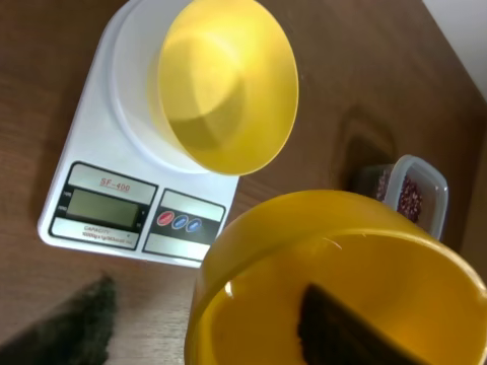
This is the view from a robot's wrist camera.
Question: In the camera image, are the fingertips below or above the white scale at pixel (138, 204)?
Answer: The fingertips appear below the white scale at pixel (138, 204) in the camera image.

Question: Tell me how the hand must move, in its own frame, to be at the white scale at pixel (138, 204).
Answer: Measured from the fingertips in the end effector's frame, the white scale at pixel (138, 204) lies 5.7 centimeters to the left, 5.5 centimeters down and 15.2 centimeters forward.

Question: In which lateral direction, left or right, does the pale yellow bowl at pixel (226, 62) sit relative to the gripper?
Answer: In the photo, the pale yellow bowl at pixel (226, 62) is found to the right of the gripper.

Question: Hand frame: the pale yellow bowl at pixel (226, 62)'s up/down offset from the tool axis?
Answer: The TCP, moving up or down in the tool frame to center on the pale yellow bowl at pixel (226, 62), needs to go 4.3 centimeters up.

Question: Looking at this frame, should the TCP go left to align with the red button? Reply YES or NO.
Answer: YES

